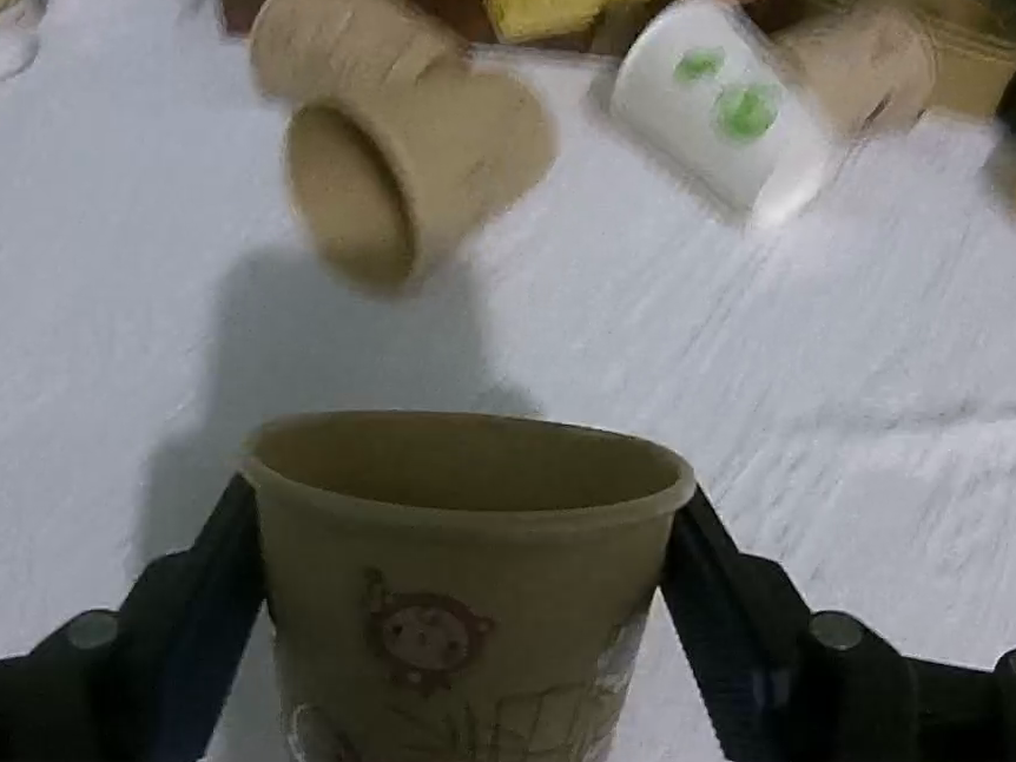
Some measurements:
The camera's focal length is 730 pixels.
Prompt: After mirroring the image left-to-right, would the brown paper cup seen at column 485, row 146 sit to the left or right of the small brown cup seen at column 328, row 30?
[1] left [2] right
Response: [1] left

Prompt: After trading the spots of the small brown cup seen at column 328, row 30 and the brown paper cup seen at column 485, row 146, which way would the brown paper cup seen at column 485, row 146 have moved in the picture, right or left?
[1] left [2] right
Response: [1] left

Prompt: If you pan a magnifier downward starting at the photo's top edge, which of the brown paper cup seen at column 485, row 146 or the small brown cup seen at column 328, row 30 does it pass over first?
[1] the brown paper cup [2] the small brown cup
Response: [2] the small brown cup

